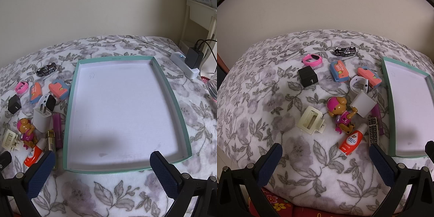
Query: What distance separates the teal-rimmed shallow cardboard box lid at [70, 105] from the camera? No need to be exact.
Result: Maybe 23 cm.
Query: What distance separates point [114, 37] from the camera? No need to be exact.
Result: Maybe 45 cm.
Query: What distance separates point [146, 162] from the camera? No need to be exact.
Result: Maybe 18 cm.
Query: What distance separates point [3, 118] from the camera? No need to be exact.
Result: Maybe 26 cm.
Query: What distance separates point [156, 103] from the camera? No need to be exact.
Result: Maybe 25 cm.
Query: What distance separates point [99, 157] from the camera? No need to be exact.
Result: Maybe 20 cm.
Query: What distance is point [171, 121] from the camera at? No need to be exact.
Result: That's 22 cm.
